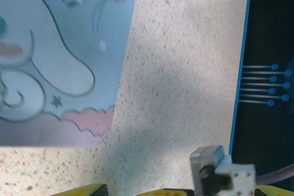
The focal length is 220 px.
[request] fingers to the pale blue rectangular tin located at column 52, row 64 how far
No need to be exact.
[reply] 8 cm.
